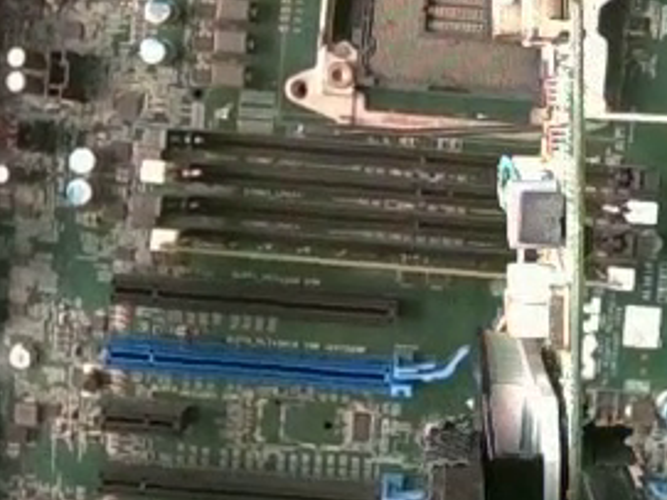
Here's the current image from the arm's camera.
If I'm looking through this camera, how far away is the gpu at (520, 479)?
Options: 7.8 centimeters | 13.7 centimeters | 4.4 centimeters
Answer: 13.7 centimeters
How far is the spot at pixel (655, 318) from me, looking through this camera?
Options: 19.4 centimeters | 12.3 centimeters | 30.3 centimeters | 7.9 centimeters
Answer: 30.3 centimeters
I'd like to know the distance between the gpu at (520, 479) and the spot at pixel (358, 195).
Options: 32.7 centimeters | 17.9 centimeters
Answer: 17.9 centimeters
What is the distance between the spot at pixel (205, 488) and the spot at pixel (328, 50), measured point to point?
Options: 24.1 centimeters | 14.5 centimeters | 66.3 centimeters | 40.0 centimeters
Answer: 14.5 centimeters
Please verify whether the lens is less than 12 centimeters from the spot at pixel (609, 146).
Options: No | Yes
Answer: No
